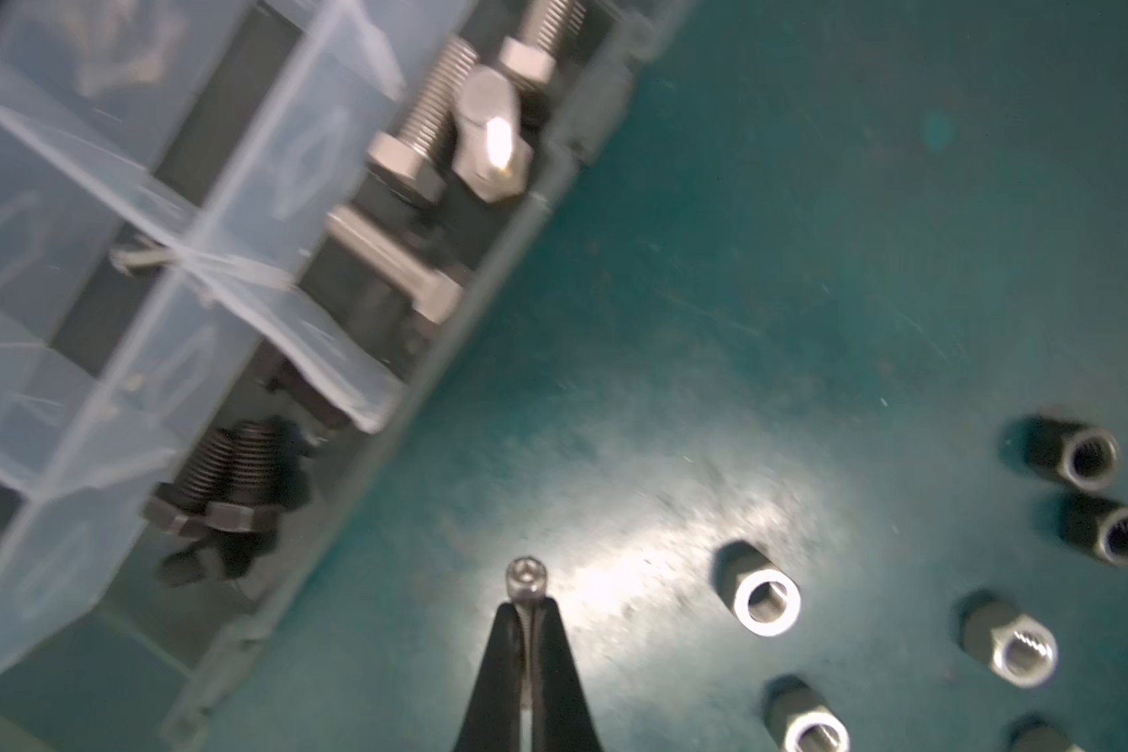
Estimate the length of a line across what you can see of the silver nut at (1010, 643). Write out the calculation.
True size ≈ 2.3 cm
Edge pixels: (992, 671), (1029, 616)
Apparent size = √((1029 - 992)² + (671 - 616)²) = 66 px
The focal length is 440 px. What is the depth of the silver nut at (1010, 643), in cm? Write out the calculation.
Distance = focal length × true size / apparent size = 440 × 2.3 / 66 = 15.3 cm
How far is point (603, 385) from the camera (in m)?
0.17
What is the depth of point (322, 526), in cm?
16.7
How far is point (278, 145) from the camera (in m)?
0.11
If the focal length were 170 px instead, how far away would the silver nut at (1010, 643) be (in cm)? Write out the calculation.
Distance = focal length × true size / apparent size = 170 × 2.3 / 66 = 5.9 cm
